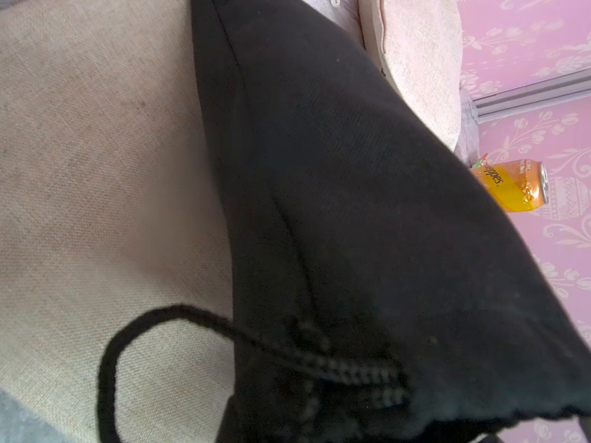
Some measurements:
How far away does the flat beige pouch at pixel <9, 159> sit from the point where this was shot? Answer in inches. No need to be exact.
5 in.

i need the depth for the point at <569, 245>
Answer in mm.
696 mm.

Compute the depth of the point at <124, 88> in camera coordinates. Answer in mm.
163 mm.

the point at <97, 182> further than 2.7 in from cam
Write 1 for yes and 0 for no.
1

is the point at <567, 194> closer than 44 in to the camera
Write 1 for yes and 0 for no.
1

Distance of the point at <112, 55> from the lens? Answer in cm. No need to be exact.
16 cm.

